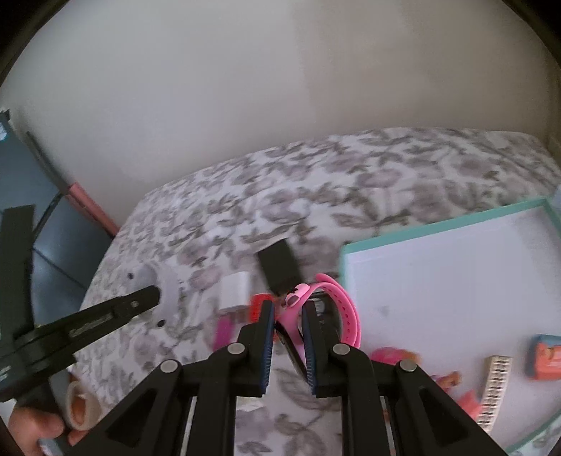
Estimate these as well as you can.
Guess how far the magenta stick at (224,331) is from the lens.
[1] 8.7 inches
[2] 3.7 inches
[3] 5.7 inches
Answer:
[1] 8.7 inches
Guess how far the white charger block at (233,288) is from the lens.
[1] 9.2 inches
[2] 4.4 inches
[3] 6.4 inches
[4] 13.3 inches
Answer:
[1] 9.2 inches
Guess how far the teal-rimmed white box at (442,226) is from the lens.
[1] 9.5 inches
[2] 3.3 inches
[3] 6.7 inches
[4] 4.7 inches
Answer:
[3] 6.7 inches
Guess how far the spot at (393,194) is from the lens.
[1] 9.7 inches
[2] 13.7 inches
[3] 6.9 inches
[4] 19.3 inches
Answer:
[1] 9.7 inches
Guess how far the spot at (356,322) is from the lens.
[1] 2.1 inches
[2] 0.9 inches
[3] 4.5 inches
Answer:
[3] 4.5 inches
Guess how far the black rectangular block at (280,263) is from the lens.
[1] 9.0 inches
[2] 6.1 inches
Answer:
[1] 9.0 inches
